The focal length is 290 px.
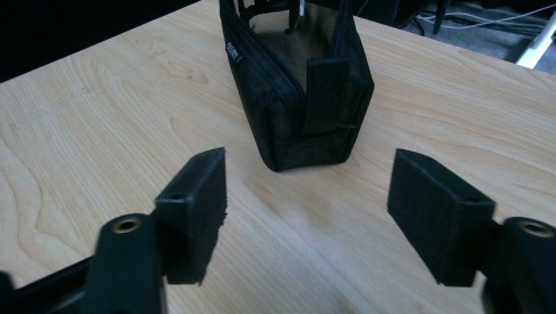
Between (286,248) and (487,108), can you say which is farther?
(487,108)

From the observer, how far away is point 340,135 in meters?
0.17

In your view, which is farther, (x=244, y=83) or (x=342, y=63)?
(x=244, y=83)

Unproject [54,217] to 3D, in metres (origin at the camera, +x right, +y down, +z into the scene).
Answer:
(-0.138, 0.037, 0.178)

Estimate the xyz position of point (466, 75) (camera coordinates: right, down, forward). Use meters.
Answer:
(0.167, -0.073, 0.254)

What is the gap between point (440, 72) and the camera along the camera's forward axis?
0.26m

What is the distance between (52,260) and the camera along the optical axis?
0.524 feet

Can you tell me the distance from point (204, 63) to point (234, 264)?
0.682 feet

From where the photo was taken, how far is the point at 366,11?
1.29m

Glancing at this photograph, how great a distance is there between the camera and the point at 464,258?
0.07m

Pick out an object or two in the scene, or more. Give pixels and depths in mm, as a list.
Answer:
- pouch (298, 84): 151 mm

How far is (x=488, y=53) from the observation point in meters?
1.34

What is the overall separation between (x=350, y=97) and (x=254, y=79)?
0.173 feet

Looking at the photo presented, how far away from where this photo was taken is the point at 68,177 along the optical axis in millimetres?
198

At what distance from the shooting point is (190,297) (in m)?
0.14

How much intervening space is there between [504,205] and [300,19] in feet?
0.83

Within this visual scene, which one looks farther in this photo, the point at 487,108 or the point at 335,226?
the point at 487,108

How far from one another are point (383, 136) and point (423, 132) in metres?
0.03
